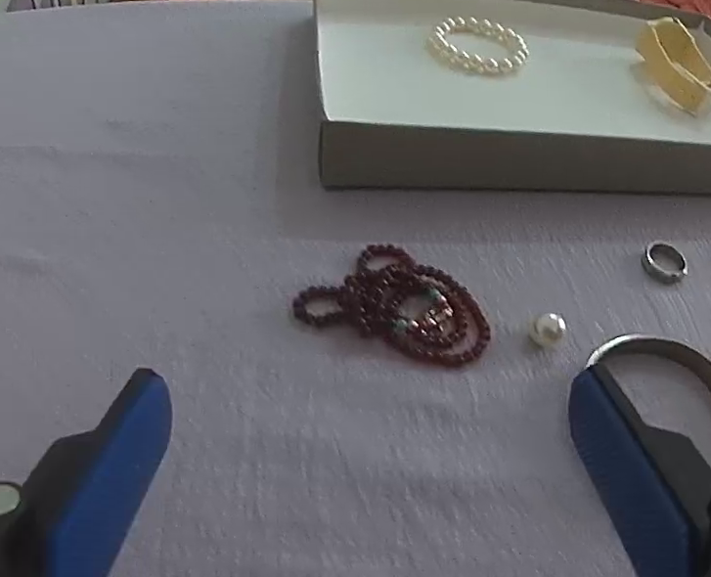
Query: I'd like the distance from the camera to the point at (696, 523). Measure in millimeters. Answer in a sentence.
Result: The depth of the point at (696, 523) is 69 mm.
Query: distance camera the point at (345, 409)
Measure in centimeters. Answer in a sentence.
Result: The distance between the lens and the point at (345, 409) is 19.2 cm.
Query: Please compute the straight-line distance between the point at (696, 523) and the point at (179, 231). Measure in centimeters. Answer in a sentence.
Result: A straight line from the point at (696, 523) to the point at (179, 231) would be 21.7 cm long.
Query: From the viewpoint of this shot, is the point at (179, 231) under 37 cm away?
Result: yes
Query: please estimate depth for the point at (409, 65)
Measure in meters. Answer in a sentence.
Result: From where the picture was taken, the point at (409, 65) is about 0.347 m away.
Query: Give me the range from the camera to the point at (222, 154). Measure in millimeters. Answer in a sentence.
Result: The depth of the point at (222, 154) is 278 mm.
